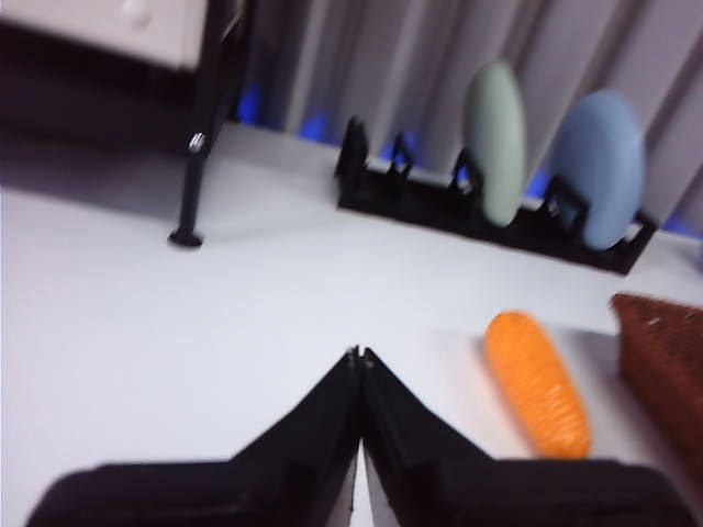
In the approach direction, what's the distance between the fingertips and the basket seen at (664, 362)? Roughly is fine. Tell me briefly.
218 millimetres forward.
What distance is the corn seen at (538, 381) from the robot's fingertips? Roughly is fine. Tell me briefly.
The fingertips are 253 millimetres from the corn seen at (538, 381).
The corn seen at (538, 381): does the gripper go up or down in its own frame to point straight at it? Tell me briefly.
It's down.
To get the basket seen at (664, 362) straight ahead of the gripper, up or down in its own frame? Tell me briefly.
Go down.
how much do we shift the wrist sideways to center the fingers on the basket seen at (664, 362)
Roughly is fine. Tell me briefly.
233 millimetres to the right, roughly.
